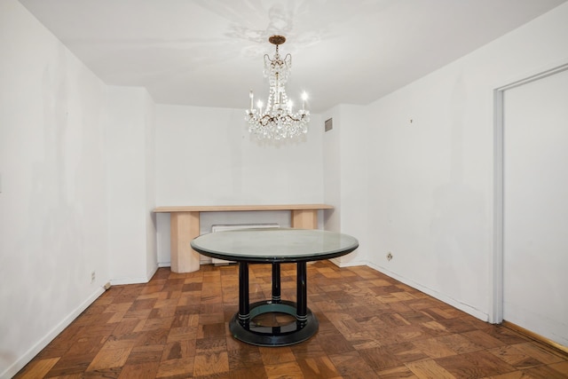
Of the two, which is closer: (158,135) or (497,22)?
(497,22)

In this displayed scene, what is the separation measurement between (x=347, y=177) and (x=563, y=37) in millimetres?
2689

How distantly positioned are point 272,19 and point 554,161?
2275mm

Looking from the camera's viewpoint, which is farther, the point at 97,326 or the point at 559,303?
the point at 97,326

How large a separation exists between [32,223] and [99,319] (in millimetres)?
1079

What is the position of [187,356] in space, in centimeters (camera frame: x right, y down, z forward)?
(-67, 115, 202)

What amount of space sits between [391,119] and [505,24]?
1682mm

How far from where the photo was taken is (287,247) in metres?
2.09

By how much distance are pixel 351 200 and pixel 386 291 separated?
148 cm

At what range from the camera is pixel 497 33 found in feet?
7.65

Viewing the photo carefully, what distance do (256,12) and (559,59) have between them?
211 cm

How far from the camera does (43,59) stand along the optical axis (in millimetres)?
2191

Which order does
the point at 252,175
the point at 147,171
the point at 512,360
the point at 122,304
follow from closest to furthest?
the point at 512,360, the point at 122,304, the point at 147,171, the point at 252,175

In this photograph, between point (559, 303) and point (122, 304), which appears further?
point (122, 304)

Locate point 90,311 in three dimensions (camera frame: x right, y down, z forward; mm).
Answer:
(-1819, 1154, 2748)

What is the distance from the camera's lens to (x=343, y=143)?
4340 millimetres

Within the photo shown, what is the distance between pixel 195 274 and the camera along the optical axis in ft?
13.1

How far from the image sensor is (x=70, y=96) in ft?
8.61

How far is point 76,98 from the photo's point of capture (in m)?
2.75

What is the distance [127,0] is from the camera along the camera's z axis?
1889mm

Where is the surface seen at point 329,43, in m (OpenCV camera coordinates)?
(0.39, -1.25, 2.48)

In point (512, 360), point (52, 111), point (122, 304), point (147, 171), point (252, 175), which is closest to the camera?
point (512, 360)

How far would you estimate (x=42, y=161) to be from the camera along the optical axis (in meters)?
2.17
